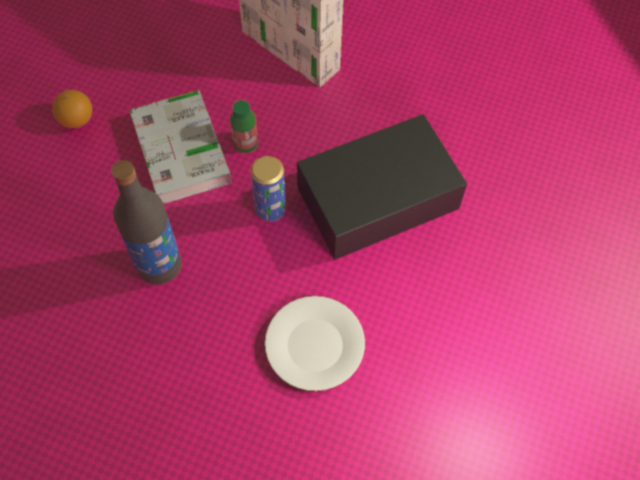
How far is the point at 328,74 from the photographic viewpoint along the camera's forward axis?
5.111 feet

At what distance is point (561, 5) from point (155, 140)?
860mm

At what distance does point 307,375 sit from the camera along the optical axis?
129.5 cm

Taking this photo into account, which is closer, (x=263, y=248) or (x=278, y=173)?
(x=278, y=173)

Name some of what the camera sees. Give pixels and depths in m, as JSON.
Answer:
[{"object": "box", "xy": [380, 185], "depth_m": 1.364}]

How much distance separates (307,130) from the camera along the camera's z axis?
151.9 cm

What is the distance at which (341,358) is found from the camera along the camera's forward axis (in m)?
1.31

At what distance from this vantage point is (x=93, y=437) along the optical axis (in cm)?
125.6

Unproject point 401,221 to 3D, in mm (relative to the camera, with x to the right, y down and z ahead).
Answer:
(137, -31, 1380)

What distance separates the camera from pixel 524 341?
1.33m

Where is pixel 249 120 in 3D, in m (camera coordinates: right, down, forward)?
(-0.122, -0.207, 1.422)

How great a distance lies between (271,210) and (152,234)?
239 mm

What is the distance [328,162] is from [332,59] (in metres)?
0.25

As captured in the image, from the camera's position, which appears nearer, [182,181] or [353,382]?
[353,382]

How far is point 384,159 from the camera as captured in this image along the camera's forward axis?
138.7 cm

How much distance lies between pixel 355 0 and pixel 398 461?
92.4 cm

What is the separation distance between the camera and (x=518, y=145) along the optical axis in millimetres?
1508

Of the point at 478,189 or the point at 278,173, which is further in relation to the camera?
the point at 478,189
